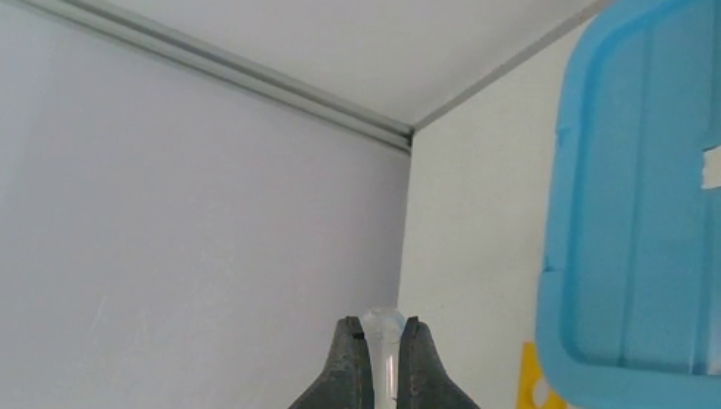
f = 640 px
Q: From the viewpoint of this shot, is the surface at 665,149 under 500 mm away? Return JSON.
A: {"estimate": true}
Q: Check whether the surface at 627,37 lies at a greater depth than the surface at 201,130. Return JSON.
A: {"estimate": false}
Q: Estimate the camera's range to the surface at 136,324. Give it in mm. No need to be exact. Return JSON.
A: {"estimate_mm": 694}
Q: Camera-to-surface at 108,110 range (mm)? No need to be exact. Return JSON.
A: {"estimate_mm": 747}
